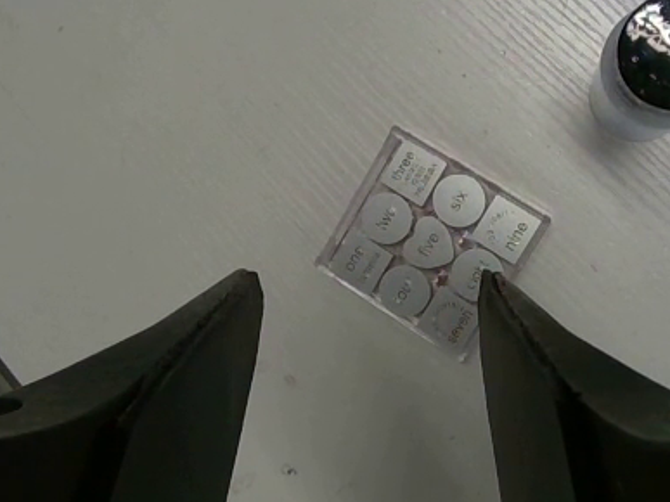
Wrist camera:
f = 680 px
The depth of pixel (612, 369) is 0.091 m.
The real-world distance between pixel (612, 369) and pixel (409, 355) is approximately 0.188 m.
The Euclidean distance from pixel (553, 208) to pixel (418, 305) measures 0.064 m.
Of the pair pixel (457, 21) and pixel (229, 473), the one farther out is pixel (457, 21).
